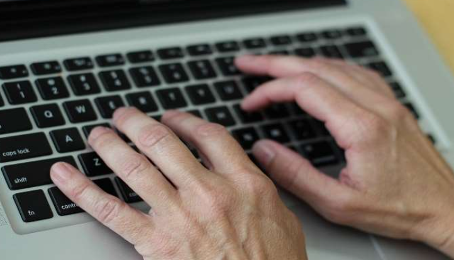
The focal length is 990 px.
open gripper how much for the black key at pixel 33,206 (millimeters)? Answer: Looks like 16 millimeters.
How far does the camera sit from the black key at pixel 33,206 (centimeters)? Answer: 43.8 centimeters or so.
